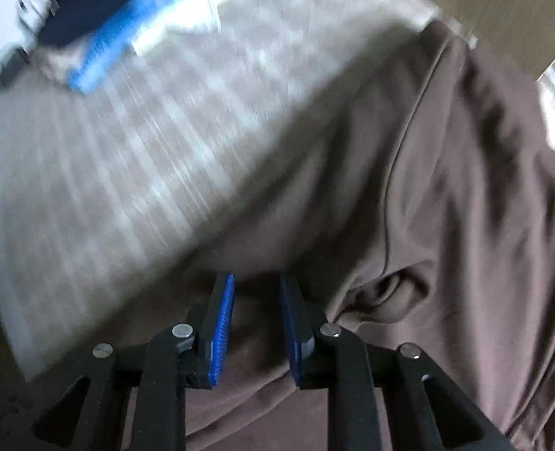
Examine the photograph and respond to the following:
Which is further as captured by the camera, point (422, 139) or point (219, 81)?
point (219, 81)

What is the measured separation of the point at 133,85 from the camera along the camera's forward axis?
7.48 inches

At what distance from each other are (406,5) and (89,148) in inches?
13.14

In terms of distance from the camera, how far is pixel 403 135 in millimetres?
117

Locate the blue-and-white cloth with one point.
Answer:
(186,4)

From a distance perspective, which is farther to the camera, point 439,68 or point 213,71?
point 213,71

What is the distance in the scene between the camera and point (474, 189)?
0.136 metres

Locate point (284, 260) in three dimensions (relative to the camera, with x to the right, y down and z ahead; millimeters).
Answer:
(4, 17, 129)

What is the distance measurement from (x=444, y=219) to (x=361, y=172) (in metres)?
0.064

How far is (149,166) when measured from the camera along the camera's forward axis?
177mm

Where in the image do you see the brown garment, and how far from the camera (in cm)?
(451, 225), 13.5 cm

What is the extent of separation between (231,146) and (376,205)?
103mm

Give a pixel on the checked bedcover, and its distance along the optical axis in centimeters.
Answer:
(151, 164), 17.7 centimeters

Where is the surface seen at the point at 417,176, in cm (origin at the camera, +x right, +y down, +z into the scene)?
(7.3, -2.4, 12.4)

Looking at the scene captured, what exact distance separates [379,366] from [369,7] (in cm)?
27.2

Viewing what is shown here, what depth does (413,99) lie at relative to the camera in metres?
0.120

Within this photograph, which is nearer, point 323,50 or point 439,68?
point 439,68

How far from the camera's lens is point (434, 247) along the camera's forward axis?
0.135 meters

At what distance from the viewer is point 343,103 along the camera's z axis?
0.163m

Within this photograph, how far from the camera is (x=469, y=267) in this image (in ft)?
0.425
